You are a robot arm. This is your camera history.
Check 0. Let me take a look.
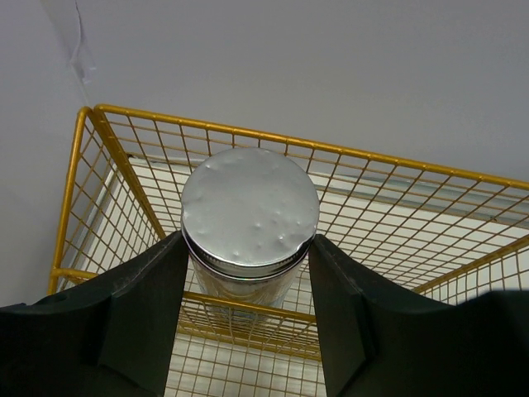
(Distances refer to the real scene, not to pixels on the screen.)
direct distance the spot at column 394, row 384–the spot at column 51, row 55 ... 370mm
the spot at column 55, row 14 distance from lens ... 288mm
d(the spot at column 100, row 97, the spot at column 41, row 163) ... 110mm
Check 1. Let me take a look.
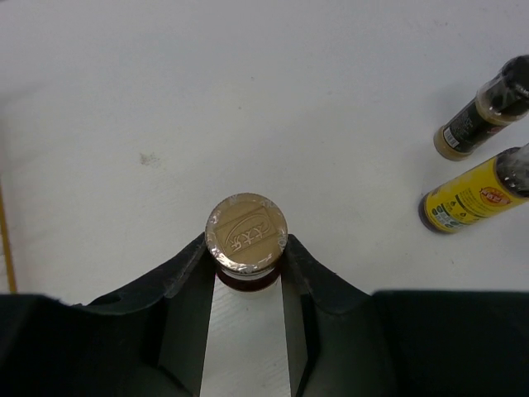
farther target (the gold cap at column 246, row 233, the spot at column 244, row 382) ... The spot at column 244, row 382
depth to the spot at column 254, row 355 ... 265mm
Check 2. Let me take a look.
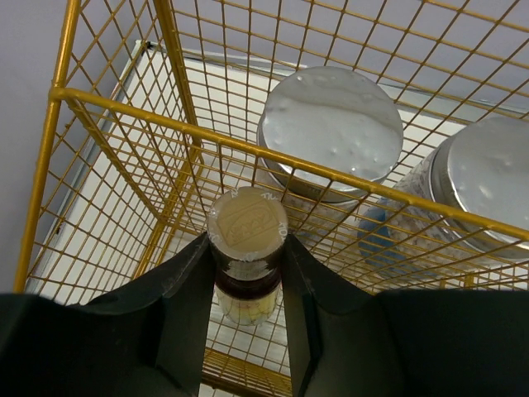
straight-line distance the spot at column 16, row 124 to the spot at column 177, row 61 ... 171mm
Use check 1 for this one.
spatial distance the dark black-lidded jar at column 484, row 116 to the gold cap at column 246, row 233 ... 265mm
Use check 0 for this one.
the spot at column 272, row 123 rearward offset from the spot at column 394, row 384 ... 312mm
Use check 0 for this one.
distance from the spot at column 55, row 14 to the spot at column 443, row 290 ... 483mm
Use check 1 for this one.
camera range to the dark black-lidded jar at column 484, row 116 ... 265mm
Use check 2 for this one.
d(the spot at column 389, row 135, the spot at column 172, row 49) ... 125mm
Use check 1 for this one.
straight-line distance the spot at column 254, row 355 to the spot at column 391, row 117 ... 268mm
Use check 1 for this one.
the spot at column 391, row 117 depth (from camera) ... 338mm
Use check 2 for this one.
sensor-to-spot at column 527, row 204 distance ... 119mm
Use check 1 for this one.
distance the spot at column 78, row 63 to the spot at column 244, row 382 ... 358mm
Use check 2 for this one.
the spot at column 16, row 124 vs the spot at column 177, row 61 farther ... The spot at column 16, row 124
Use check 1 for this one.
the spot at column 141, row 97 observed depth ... 334mm
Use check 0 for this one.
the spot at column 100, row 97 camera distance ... 374mm
